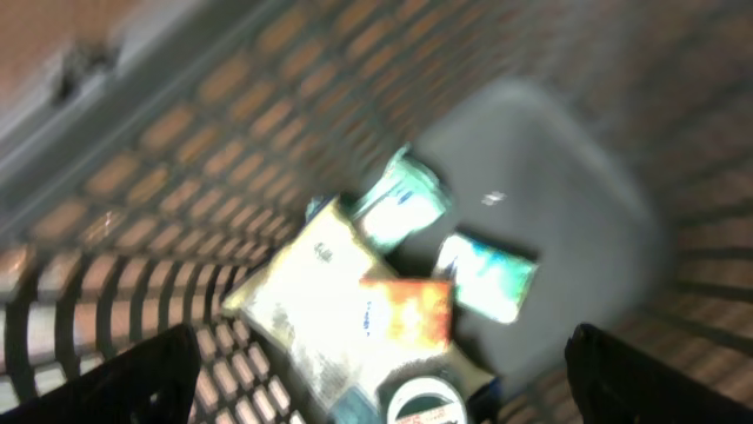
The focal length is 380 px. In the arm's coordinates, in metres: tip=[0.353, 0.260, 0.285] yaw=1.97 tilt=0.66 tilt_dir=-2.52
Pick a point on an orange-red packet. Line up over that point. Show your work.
Orange-red packet: at (408, 304)
Spot straight below the gripper: (422, 305)
Gap right in the image ~ -0.010 m
Gap up in the image ~ 0.001 m
Image right, in the arm's axes = (cos(yaw), sin(yaw)) = (cos(1.97), sin(1.97)) = (-0.389, 0.921)
Image up, in the arm's axes = (-sin(yaw), cos(yaw)) = (-0.921, -0.389)
Move = gap right * image right + gap up * image up = -0.010 * (-0.389, 0.921) + 0.001 * (-0.921, -0.389) = (0.003, -0.010) m
Goal = tip + move = (0.353, 0.260) + (0.003, -0.010) = (0.356, 0.250) m
Distance to move = sqrt(0.003**2 + (-0.010)**2) = 0.010 m
Lined up before moving (within 0.02 m)? 0.010 < 0.02, so yes
